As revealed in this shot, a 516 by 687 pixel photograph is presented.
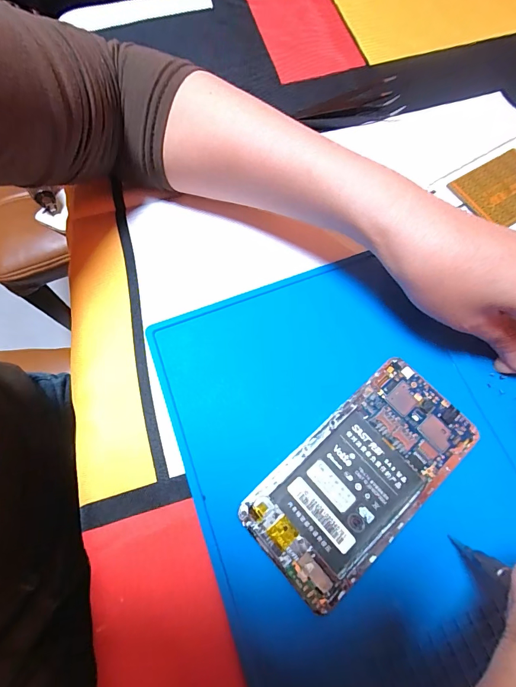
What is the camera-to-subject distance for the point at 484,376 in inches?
9.26

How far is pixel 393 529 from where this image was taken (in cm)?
20.1

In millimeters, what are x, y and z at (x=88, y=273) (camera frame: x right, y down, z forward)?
(-128, -53, 271)

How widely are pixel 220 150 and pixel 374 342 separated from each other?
0.162 m

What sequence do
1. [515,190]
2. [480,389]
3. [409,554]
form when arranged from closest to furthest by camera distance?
1. [409,554]
2. [480,389]
3. [515,190]

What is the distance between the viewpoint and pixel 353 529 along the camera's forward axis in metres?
0.203

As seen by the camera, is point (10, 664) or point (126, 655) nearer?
point (126, 655)

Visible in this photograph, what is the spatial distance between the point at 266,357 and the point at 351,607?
15.1 cm

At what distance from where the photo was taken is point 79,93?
0.669 feet

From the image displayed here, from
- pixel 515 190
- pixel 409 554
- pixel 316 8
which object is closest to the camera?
pixel 409 554

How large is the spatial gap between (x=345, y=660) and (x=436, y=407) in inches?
5.72

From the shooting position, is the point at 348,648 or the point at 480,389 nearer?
the point at 348,648

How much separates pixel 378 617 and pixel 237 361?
16.6cm

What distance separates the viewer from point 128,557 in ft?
0.669

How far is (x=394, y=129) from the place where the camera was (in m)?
0.320

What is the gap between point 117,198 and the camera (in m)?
0.287

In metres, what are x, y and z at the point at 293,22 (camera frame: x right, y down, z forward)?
(0.036, -0.323, 0.359)

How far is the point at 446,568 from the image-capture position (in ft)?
0.653

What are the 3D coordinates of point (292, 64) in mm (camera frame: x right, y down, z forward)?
(34, -269, 344)

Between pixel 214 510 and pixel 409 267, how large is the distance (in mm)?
176

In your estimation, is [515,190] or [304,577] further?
[515,190]

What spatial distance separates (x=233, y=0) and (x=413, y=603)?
550 mm

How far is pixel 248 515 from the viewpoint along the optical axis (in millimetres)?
205
